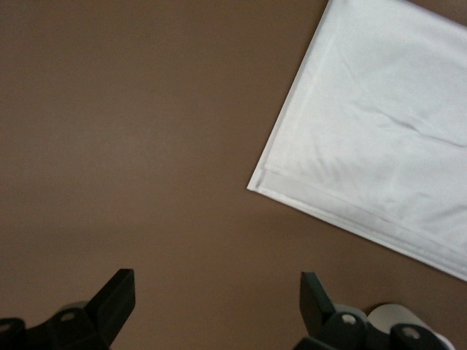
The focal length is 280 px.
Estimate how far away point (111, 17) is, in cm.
42.9
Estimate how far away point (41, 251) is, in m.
0.452
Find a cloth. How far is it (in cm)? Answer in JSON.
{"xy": [379, 131], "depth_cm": 44.1}
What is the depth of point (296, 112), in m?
0.439
